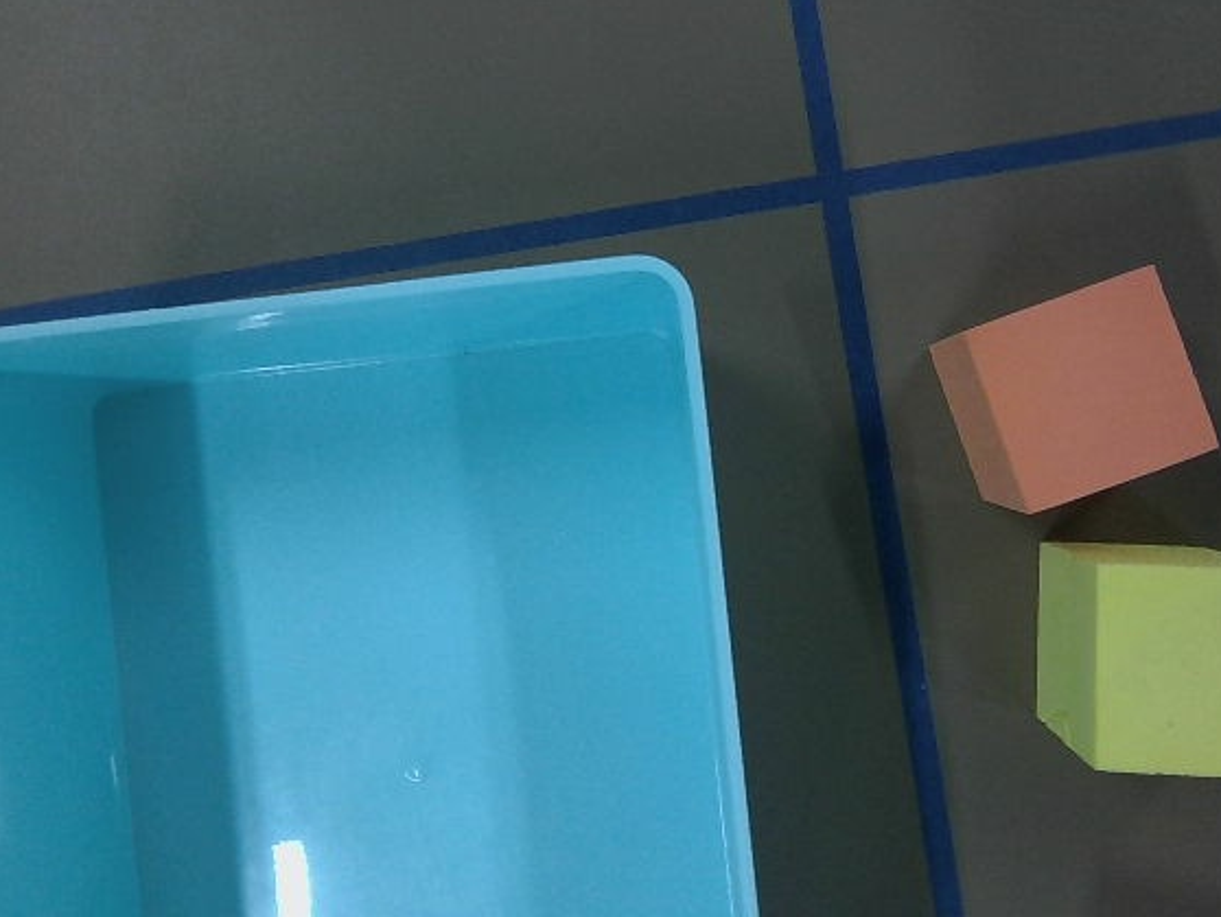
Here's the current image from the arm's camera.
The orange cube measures 76 mm across.
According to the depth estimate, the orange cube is 319 mm from the camera.
